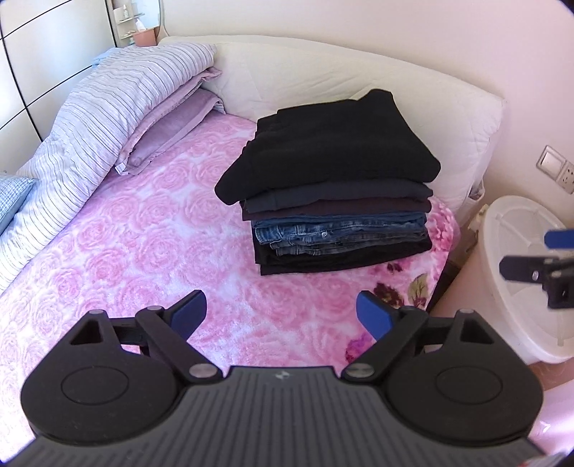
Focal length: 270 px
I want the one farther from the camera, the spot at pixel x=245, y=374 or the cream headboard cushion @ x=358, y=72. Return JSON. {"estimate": "cream headboard cushion @ x=358, y=72"}
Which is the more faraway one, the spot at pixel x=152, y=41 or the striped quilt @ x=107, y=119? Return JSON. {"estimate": "spot at pixel x=152, y=41"}
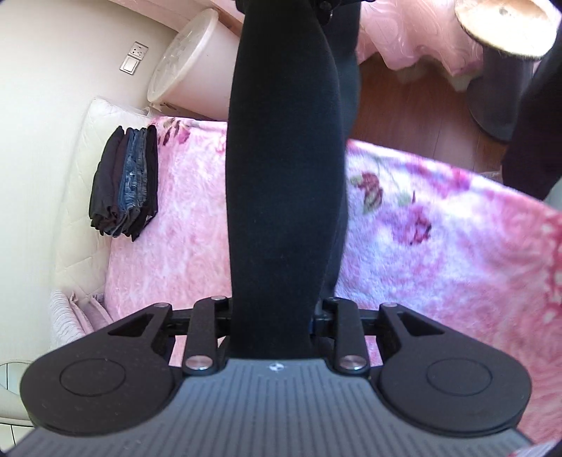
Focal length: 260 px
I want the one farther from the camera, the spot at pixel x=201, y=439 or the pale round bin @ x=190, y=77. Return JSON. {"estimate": "pale round bin @ x=190, y=77"}
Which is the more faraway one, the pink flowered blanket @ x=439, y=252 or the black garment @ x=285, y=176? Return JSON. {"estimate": "pink flowered blanket"}
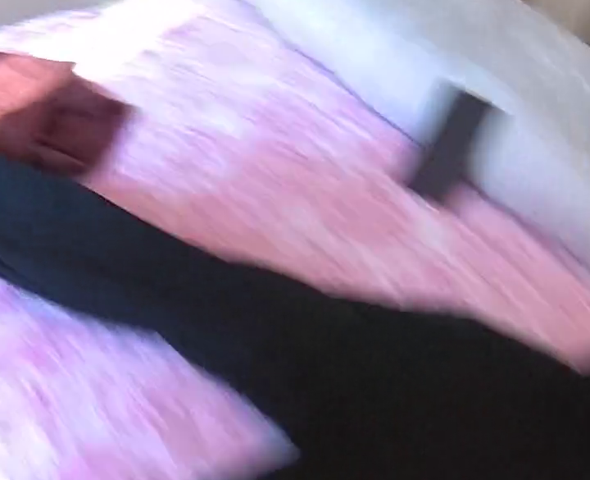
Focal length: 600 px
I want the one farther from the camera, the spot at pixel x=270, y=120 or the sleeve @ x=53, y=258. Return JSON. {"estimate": "spot at pixel x=270, y=120"}
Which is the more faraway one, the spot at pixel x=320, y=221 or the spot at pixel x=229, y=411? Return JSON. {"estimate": "spot at pixel x=320, y=221"}
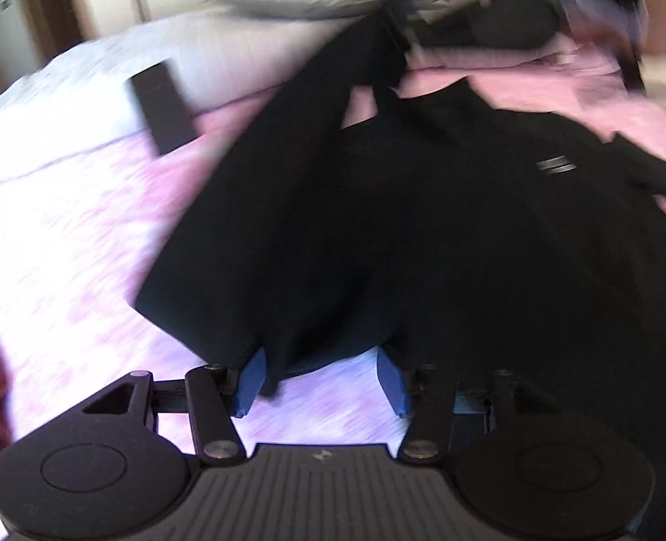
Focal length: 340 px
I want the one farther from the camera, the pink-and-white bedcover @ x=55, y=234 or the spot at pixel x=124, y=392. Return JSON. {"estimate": "pink-and-white bedcover @ x=55, y=234"}
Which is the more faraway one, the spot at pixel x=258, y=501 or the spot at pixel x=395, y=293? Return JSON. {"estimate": "spot at pixel x=395, y=293"}
